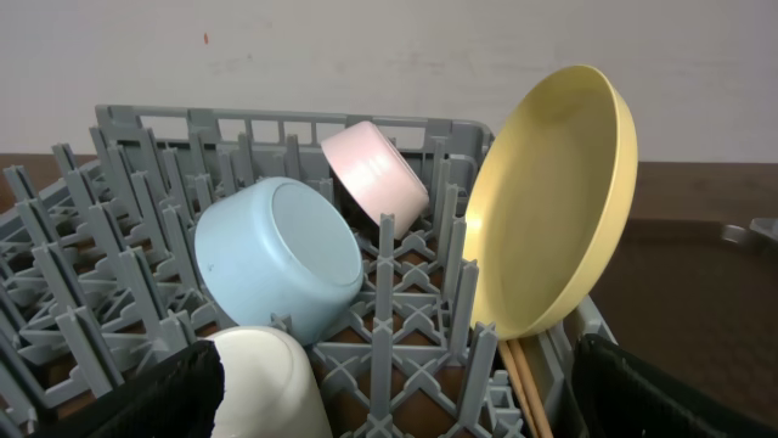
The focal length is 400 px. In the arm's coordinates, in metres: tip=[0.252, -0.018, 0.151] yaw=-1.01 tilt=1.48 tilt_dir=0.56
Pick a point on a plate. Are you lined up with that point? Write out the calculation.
Plate: at (553, 208)
Going straight down, the gripper lands: below the image
Gap right in the image: about 0.119 m
Gap up in the image: about 0.182 m
Image right, in the arm's axes = (cos(yaw), sin(yaw)) = (cos(-1.01), sin(-1.01)) = (0.532, -0.847)
Image up, in the arm's axes = (-sin(yaw), cos(yaw)) = (0.847, 0.532)
Move = gap right * image right + gap up * image up = 0.119 * (0.532, -0.847) + 0.182 * (0.847, 0.532) = (0.217, -0.004) m
Target = tip + move = (0.252, -0.018) + (0.217, -0.004) = (0.469, -0.022) m
Length of the move = sqrt(0.217^2 + (-0.004)^2) = 0.217 m
Lined up (within 0.02 m)? 0.217 >= 0.02, so no
